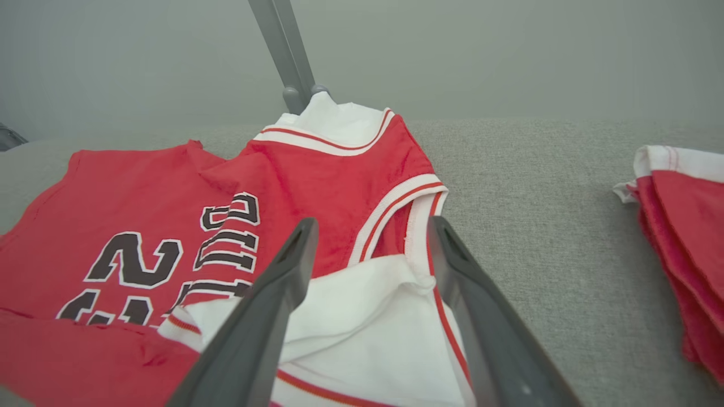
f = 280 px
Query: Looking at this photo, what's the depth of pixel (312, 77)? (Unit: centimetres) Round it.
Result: Pixel (312, 77) lies at roughly 60 cm from the camera.
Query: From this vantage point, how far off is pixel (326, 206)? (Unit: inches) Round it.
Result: The range from the camera to pixel (326, 206) is 8 in.
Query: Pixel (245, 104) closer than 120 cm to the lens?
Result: yes
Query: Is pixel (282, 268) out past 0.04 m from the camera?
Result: yes
